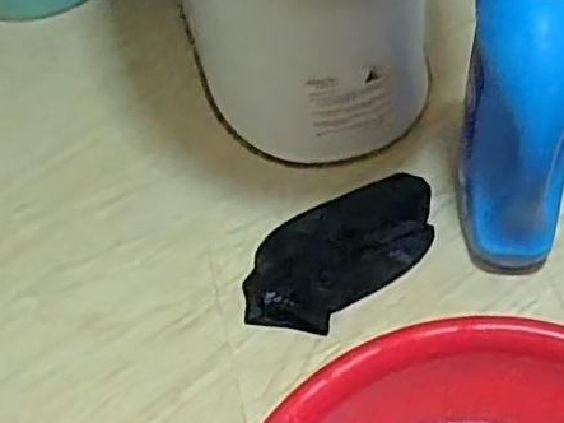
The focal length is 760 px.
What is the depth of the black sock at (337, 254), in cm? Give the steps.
Endpoints: (245, 323), (429, 184)
Actual span ~ 21.7 cm
Apparent span = sqrt((429 - 245)**2 + (323 - 184)**2) = 231 px
Distance = focal length * actual span / apparent span = 760 * 21.7 / 231 = 71.4 cm
